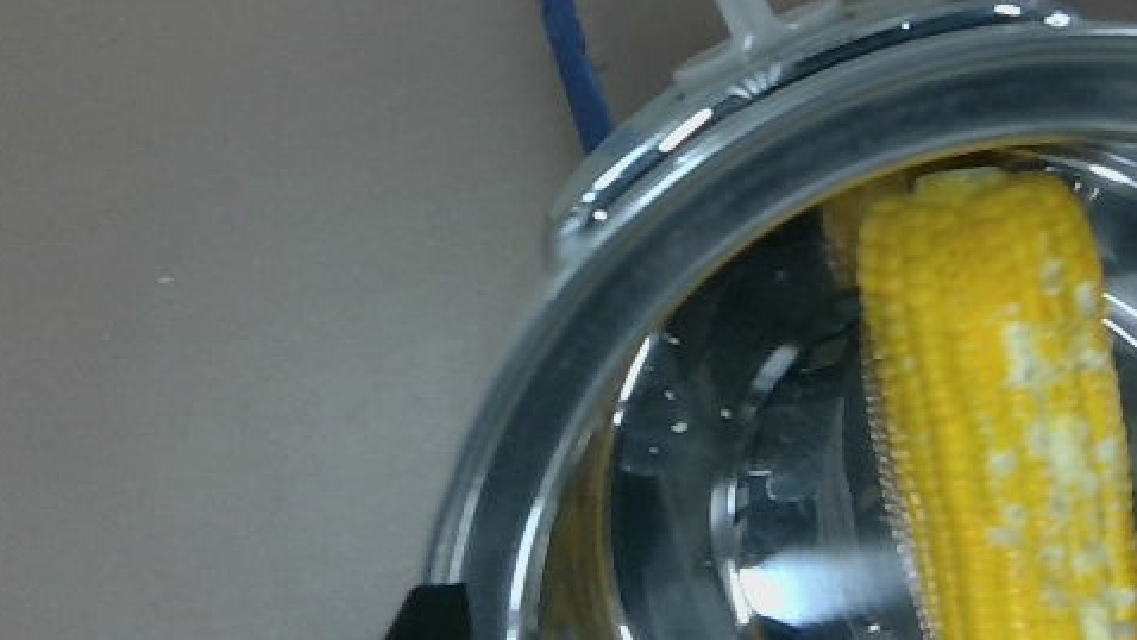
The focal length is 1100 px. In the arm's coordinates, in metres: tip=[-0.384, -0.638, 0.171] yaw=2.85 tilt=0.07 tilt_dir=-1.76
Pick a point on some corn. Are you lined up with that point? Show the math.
Corn: pixel (995, 396)
Going straight down, the gripper lands at: (769, 414)
Gap right in the picture ≈ 0.046 m
Gap up in the picture ≈ 0.014 m
Picture right, in the arm's axes = (cos(yaw), sin(yaw)) = (cos(2.85), sin(2.85)) = (-0.958, 0.287)
Picture up, in the arm's axes = (-sin(yaw), cos(yaw)) = (-0.287, -0.958)
Move = gap right · picture right + gap up · picture up = 0.046 · (-0.958, 0.287) + 0.014 · (-0.287, -0.958) = (-0.048, 0.000) m
New position = tip + move = (-0.384, -0.638) + (-0.048, 0.000) = (-0.432, -0.638) m
Length of the move = √((-0.048)² + 0.000²) = 0.048 m
Lined up (within 0.02 m)? 0.048 ≥ 0.02, so no
